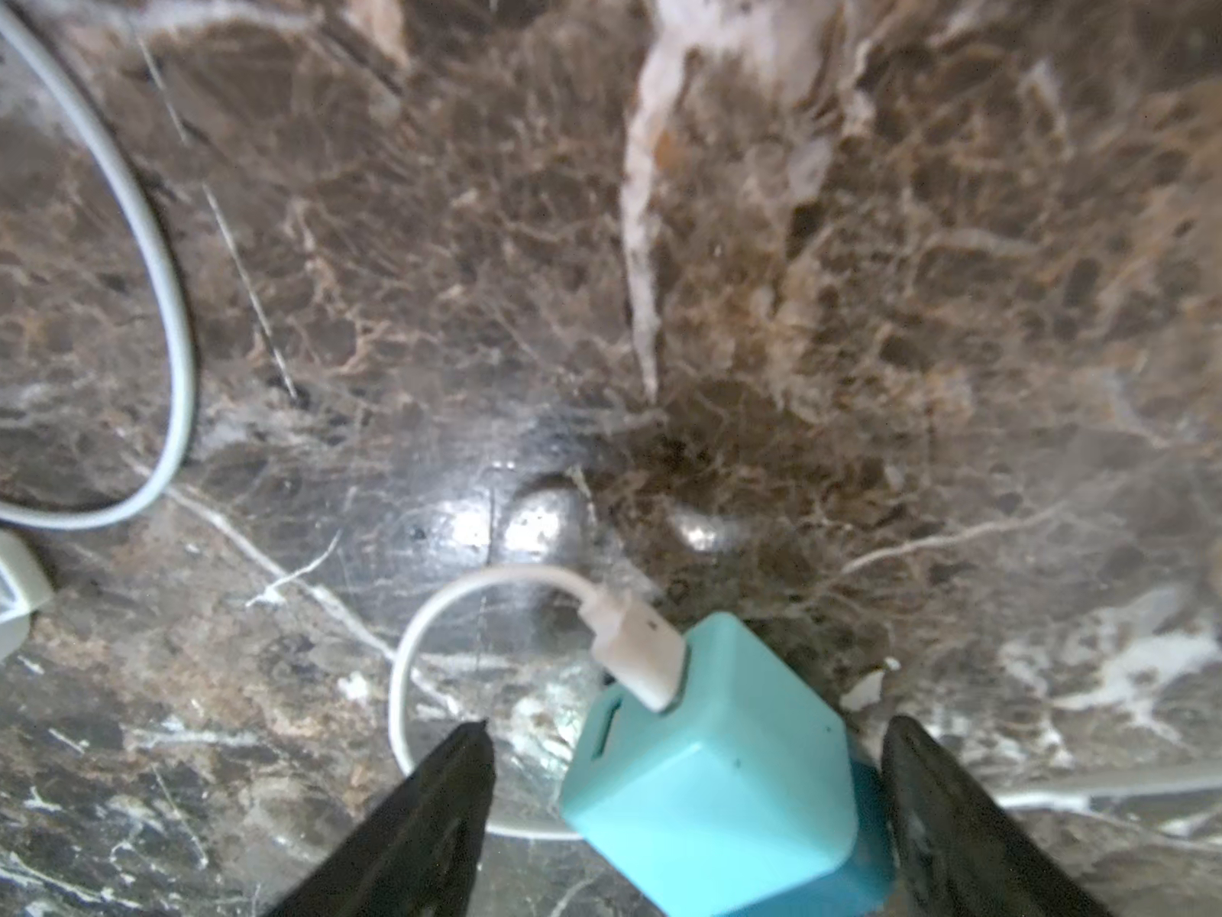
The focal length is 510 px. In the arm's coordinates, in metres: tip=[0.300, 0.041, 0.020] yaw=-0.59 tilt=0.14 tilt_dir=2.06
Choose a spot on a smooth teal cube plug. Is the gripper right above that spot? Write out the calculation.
Smooth teal cube plug: at (731, 787)
Going straight down, the gripper lands at: (688, 748)
Gap right in the picture ≈ 0.009 m
Gap up in the picture ≈ 0.011 m (measured in the arm's xy plane; from this camera angle, the point appears below the landing spot)
Picture right, in the arm's axes = (cos(yaw), sin(yaw)) = (cos(-0.59), sin(-0.59)) = (0.831, -0.556)
Picture up, in the arm's axes = (-sin(yaw), cos(yaw)) = (0.556, 0.831)
Move = gap right · picture right + gap up · picture up = 0.009 · (0.831, -0.556) + 0.011 · (0.556, 0.831) = (0.014, 0.004) m
New position = tip + move = (0.300, 0.041) + (0.014, 0.004) = (0.314, 0.045) m
Length of the move = √(0.014² + 0.004²) = 0.015 m
Lined up (within 0.02 m)? 0.015 < 0.02, so yes
